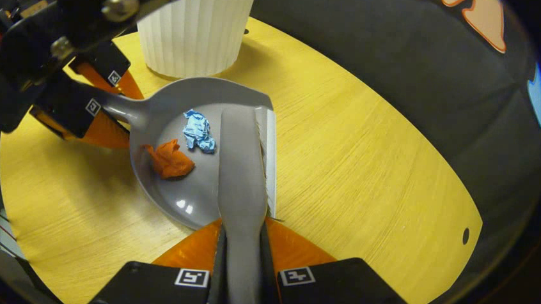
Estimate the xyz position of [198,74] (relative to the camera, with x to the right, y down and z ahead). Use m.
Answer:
(-0.116, -0.144, 0.299)

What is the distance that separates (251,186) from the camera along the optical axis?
13.1cm

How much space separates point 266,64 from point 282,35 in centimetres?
21.3

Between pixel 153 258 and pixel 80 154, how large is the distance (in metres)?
0.183

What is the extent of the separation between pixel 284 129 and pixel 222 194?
0.202 meters

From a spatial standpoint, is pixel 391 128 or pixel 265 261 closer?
pixel 265 261

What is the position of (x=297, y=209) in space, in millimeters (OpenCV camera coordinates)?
(35, 80, 244)

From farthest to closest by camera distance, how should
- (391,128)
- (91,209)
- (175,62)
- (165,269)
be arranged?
(391,128) → (175,62) → (91,209) → (165,269)

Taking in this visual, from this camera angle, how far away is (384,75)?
0.418 metres

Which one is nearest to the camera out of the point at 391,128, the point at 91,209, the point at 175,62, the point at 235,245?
the point at 235,245

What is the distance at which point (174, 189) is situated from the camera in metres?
0.187

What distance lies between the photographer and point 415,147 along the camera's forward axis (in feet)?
1.282

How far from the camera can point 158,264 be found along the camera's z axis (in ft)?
0.255

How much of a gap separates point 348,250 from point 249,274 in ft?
0.640

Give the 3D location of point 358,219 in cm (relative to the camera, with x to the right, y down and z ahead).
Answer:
(12.6, 10.9, 25.7)

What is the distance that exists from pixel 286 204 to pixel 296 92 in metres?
0.236

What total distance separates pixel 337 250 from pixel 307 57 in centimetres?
47.7

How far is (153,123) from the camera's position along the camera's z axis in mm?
178

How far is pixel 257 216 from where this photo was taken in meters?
0.121

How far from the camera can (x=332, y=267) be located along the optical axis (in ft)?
0.249

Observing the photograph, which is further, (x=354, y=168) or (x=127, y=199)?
(x=354, y=168)

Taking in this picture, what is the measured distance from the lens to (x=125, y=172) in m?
0.199

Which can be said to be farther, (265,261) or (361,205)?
(361,205)
